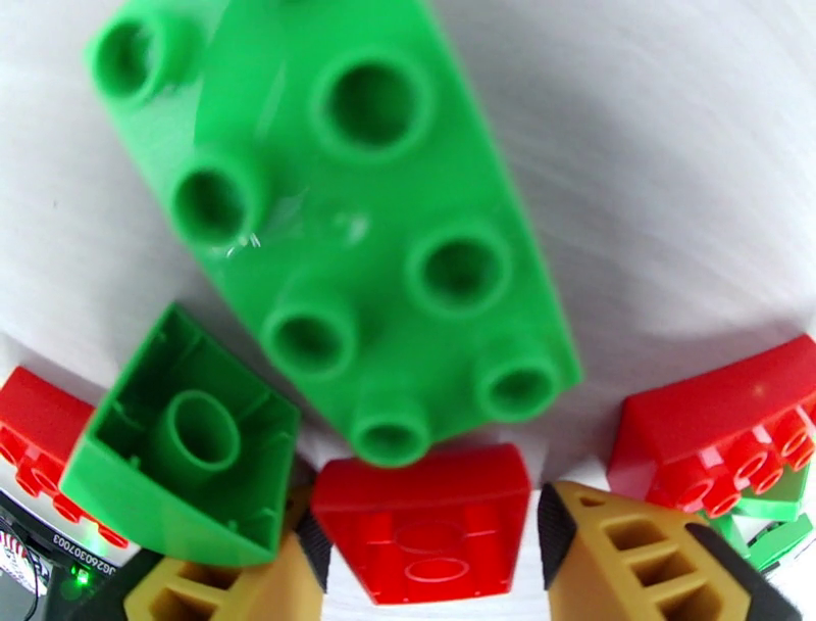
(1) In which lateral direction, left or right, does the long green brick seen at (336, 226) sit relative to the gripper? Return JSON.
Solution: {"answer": "left"}
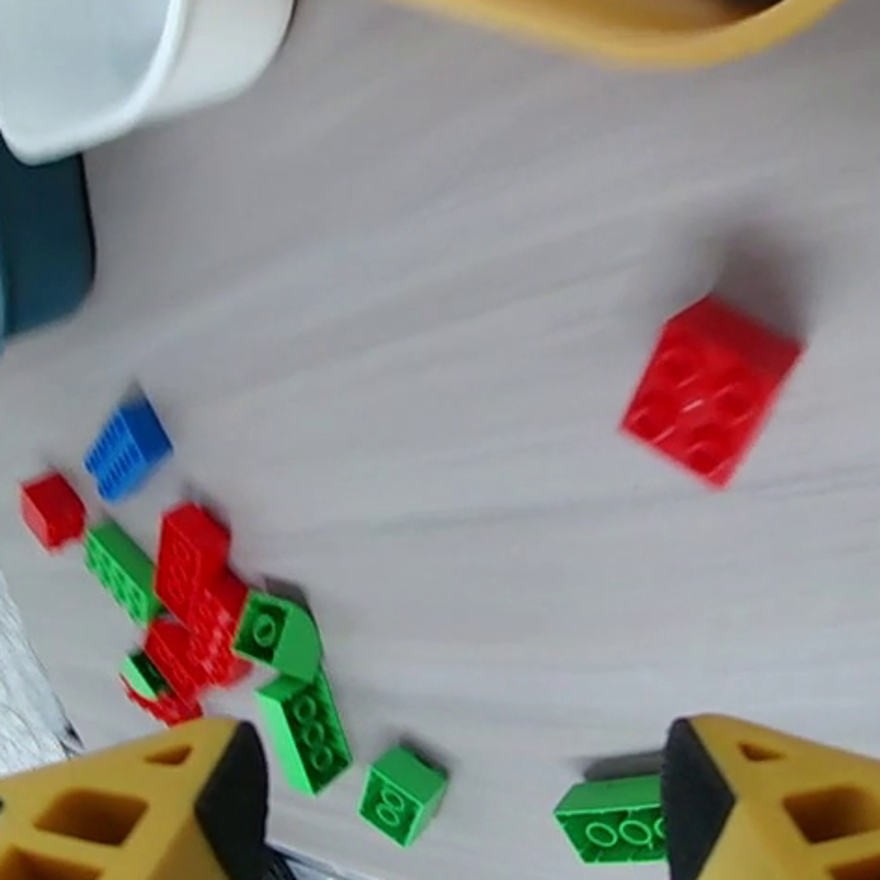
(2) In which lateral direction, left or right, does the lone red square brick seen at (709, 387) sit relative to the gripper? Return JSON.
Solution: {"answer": "right"}
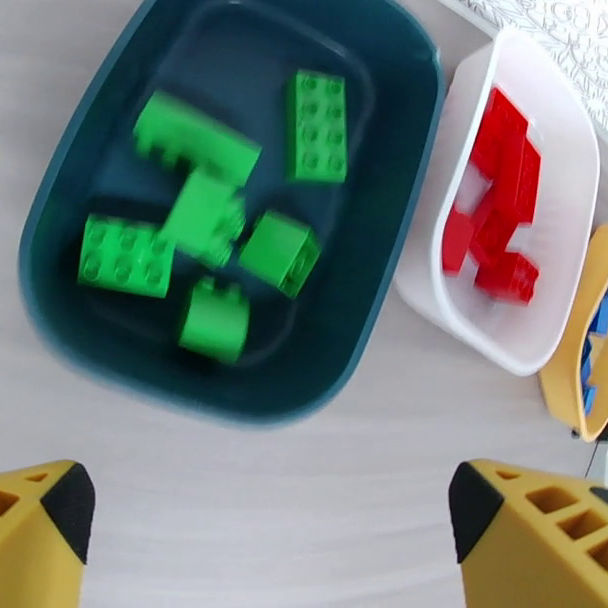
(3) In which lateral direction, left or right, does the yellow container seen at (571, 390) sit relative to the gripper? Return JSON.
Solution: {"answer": "right"}
